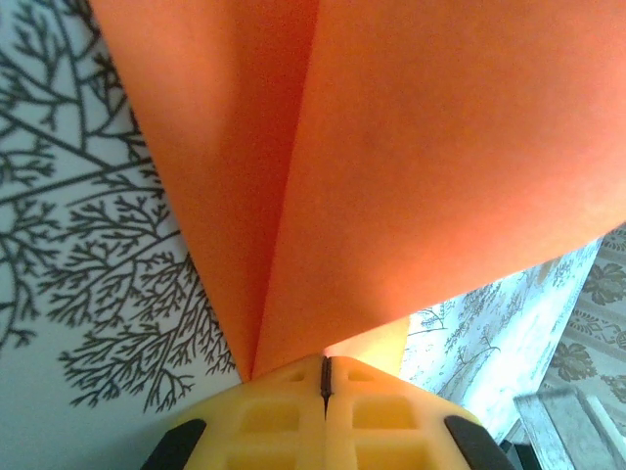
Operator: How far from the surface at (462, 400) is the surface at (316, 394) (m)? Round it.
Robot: Somewhere around 0.19 m.
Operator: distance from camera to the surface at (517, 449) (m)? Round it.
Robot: It's roughly 0.18 m from the lens.
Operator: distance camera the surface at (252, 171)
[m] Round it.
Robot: 0.06 m from the camera.
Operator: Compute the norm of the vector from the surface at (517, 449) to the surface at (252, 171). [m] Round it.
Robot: They're about 0.20 m apart.
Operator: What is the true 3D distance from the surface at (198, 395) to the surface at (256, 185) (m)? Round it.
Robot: roughly 0.04 m
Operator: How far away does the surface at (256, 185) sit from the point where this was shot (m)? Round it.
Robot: It's about 0.06 m away.
